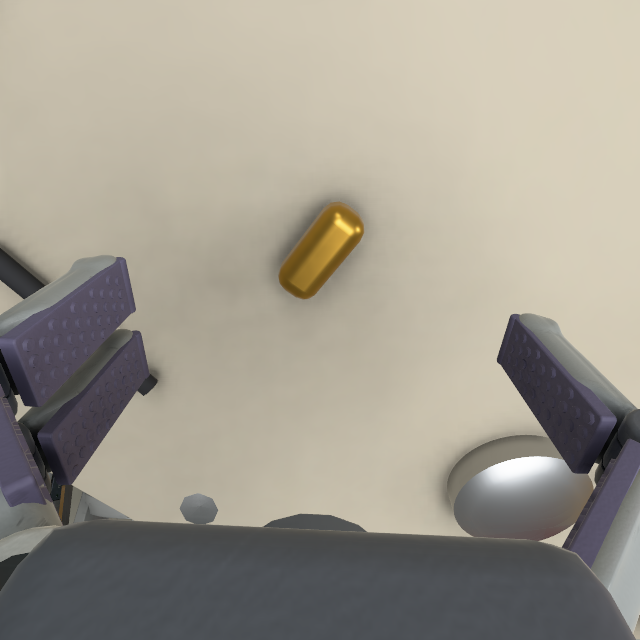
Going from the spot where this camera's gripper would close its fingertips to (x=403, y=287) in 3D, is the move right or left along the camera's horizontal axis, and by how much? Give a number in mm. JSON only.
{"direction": "right", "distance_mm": 44}

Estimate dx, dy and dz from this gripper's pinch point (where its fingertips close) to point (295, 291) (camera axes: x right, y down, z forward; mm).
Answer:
(-12, -16, 60)

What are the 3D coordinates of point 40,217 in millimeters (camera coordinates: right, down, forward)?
(-139, -51, 200)

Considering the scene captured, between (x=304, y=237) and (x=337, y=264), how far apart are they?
0.020m

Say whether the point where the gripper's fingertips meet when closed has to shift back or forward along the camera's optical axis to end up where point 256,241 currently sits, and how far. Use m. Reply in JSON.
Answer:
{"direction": "forward", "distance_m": 0.070}

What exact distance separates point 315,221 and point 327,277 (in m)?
0.027

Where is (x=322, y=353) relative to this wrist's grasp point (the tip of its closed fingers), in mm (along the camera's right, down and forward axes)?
(1, 17, 102)

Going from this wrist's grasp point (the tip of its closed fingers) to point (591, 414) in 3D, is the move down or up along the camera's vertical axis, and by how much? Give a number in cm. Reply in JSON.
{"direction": "down", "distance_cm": 1.8}

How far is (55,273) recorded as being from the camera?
214 millimetres

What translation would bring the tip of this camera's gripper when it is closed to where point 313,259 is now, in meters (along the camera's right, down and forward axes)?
(-0.003, -0.030, 0.051)

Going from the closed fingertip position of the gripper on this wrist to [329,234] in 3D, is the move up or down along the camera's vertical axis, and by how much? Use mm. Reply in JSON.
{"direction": "up", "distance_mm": 41}

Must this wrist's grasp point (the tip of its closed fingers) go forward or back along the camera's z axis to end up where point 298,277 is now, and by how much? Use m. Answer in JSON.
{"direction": "forward", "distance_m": 0.055}

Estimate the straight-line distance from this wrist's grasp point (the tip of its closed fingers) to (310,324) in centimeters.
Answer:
9.3

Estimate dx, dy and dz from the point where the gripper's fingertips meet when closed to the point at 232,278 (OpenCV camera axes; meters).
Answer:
(-0.047, -0.025, 0.081)

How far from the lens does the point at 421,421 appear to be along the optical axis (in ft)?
0.850

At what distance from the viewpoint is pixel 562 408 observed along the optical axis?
0.326 feet

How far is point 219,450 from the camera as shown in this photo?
0.277 metres

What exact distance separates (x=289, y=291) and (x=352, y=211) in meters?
0.048

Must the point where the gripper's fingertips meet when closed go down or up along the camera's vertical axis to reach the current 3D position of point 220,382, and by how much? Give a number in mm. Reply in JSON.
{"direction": "down", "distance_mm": 36}

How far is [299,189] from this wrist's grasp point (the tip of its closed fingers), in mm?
87
